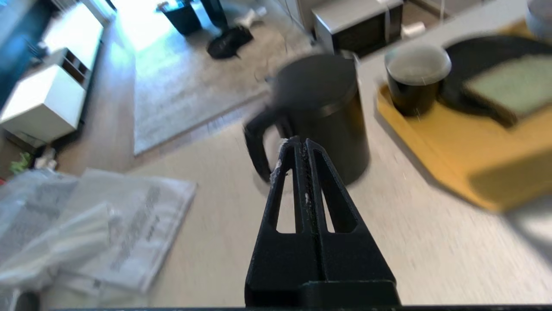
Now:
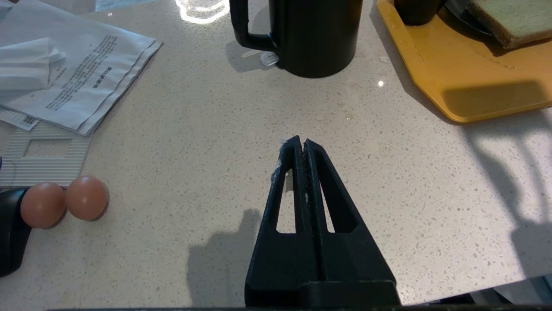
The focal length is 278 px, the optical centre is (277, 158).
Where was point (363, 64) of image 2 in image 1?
[381, 167]
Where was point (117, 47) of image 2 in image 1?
[161, 196]
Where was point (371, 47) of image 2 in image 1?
[385, 149]
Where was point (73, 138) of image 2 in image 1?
[135, 296]
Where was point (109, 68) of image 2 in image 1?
[157, 218]
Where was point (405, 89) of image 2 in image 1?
[429, 186]
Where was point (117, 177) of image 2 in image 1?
out of view
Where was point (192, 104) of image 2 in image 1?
[234, 241]
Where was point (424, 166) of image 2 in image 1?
[476, 267]
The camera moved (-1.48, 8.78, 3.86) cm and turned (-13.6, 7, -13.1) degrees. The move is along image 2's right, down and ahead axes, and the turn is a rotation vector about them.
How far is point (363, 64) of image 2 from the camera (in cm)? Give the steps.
Same point in image 1: (381, 167)
Lens distortion: small
Corrected for the turn = (381, 167) rotated by (13.6, -7, 13.1) degrees = (348, 121)
Shift in y = 121 − 64 = 57 px
Pixels from centre = 121 − 158 = -37 px
Depth = (focal length × move down − pixels from centre × move ahead) / shift = (278 × 8.78 − (-37) × 3.86) / 57 = (2440.84 − (-142.82)) / 57 = 2583.66 / 57 = 45.3 cm
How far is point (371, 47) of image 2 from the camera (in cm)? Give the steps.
Same point in image 1: (385, 149)
Lens distortion: small
Corrected for the turn = (385, 149) rotated by (13.6, -7, 13.1) degrees = (357, 104)
Shift in y = 104 − 47 = 57 px
Pixels from centre = 104 − 158 = -54 px
Depth = (focal length × move down − pixels from centre × move ahead) / shift = (278 × 8.78 − (-54) × 3.86) / 57 = (2440.84 − (-208.44)) / 57 = 2649.28 / 57 = 46.5 cm
